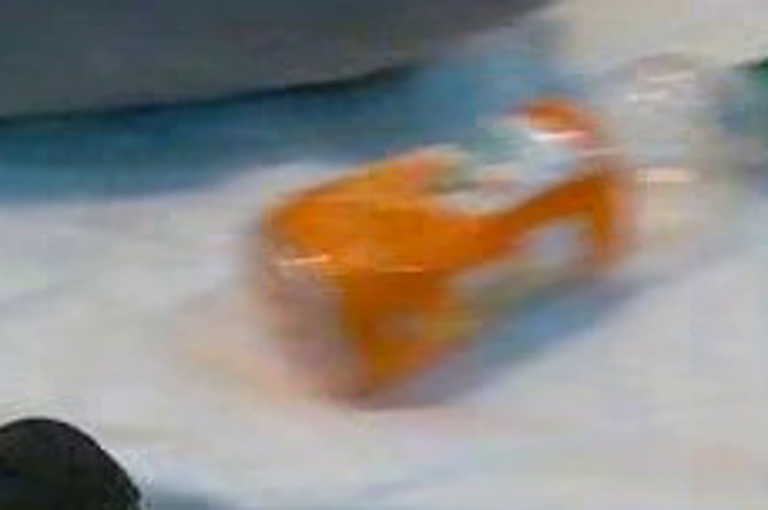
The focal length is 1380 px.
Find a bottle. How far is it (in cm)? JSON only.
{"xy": [397, 260], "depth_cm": 36.1}
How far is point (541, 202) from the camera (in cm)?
38.0
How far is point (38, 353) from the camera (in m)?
0.404
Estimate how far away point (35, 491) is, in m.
0.088
